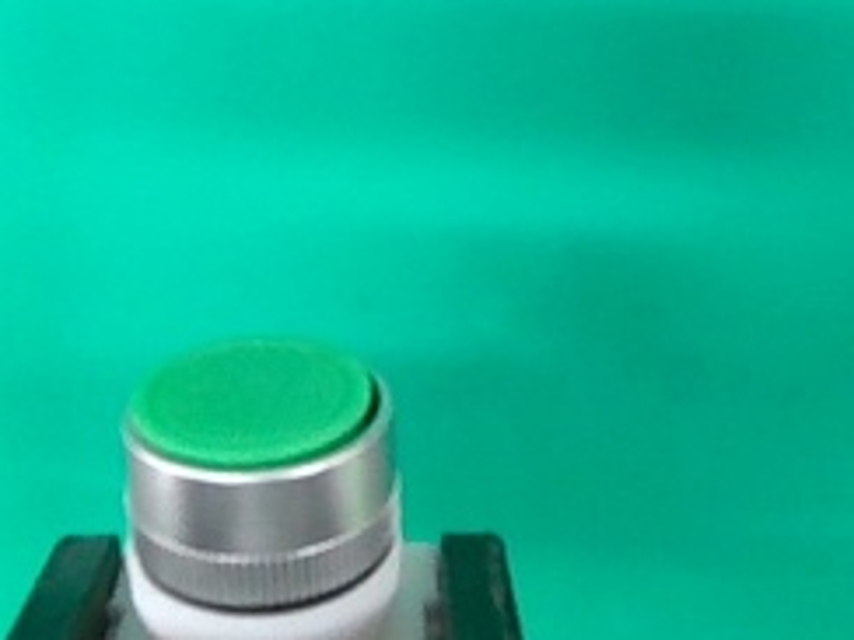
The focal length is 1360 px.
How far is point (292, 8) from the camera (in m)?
0.259
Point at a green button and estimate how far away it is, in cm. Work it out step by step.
Location: (260, 403)
Edge pixels: (134, 405), (372, 405)
Size in the image = 372 - 134 = 238 px
Real size ≈ 2.4 cm
Depth = focal length * real size / size in the image = 1360 * 2.4 / 238 = 13.7 cm
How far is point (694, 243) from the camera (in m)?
0.267
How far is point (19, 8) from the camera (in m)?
0.262
